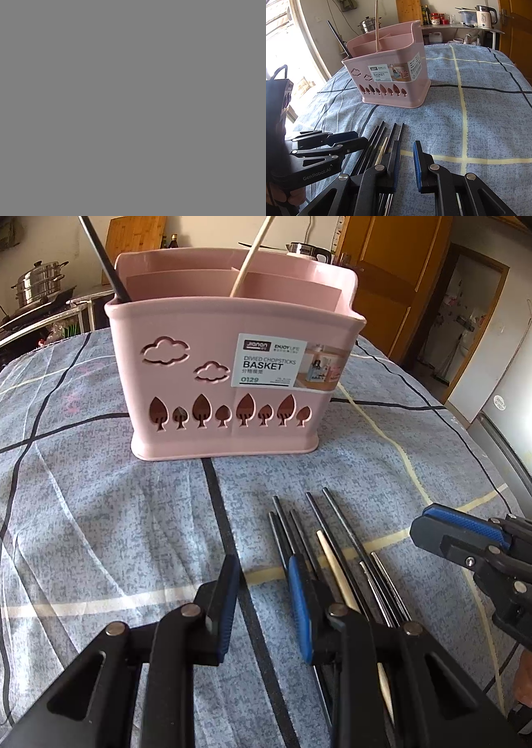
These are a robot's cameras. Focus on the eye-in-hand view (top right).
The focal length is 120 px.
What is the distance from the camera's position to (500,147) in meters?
0.109

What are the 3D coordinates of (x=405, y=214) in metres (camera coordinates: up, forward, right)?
(-0.120, 0.093, 0.005)

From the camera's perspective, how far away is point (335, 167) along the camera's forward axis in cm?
9.5

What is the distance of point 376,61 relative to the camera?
172mm

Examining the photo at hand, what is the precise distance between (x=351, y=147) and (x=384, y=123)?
7.5 centimetres

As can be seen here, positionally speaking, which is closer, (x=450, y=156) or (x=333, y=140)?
(x=450, y=156)

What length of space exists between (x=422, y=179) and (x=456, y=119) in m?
0.128

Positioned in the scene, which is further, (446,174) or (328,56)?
(328,56)

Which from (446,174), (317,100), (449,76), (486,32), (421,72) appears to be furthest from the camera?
(486,32)

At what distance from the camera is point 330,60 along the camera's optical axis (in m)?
1.178

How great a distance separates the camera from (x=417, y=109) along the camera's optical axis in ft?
0.670

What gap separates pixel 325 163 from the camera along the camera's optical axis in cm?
8.6

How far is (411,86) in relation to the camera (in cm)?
18.8

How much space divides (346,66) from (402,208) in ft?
0.812

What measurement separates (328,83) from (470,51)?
0.596 metres

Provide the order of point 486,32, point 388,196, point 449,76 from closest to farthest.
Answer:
1. point 388,196
2. point 449,76
3. point 486,32

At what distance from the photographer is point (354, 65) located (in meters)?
0.197

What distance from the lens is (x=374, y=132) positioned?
0.630ft

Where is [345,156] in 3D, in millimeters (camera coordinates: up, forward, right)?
(-80, 174, -91)

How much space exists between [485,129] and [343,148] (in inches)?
7.66

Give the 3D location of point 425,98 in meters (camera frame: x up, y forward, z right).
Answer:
(0.019, 0.220, 0.049)

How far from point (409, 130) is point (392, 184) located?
0.118 metres

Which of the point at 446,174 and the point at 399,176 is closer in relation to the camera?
the point at 446,174
